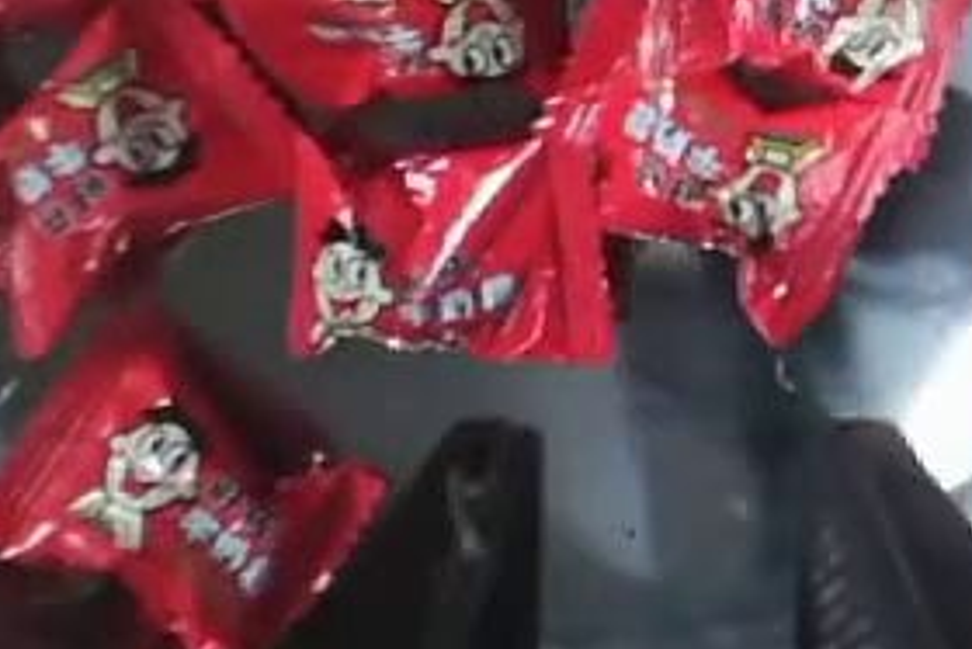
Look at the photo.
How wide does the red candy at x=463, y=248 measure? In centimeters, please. ~2.2 cm
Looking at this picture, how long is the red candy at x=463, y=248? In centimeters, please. ~3.6 cm
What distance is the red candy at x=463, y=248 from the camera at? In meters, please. ~0.193 m
